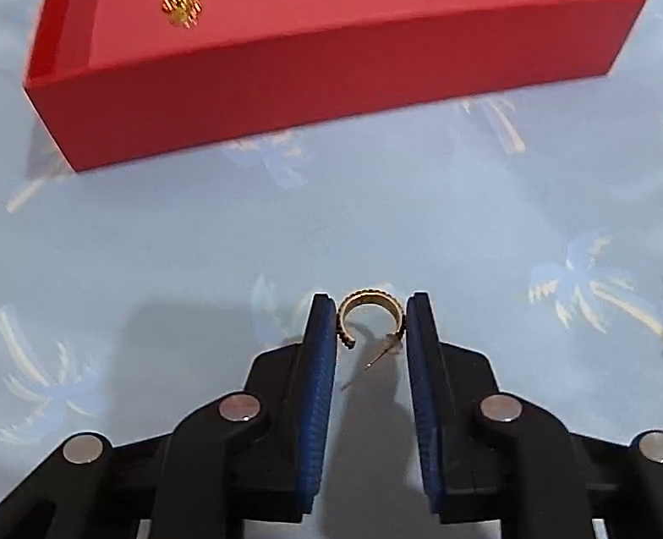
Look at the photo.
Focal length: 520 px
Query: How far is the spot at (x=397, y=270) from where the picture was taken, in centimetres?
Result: 15.9 centimetres
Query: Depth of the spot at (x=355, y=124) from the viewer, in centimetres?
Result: 19.0 centimetres
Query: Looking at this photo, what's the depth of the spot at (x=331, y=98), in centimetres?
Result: 17.9 centimetres
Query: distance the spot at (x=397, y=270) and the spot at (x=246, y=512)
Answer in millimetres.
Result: 99 millimetres
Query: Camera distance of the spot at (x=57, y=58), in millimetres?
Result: 168 millimetres
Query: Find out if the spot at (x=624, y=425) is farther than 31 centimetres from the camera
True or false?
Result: false
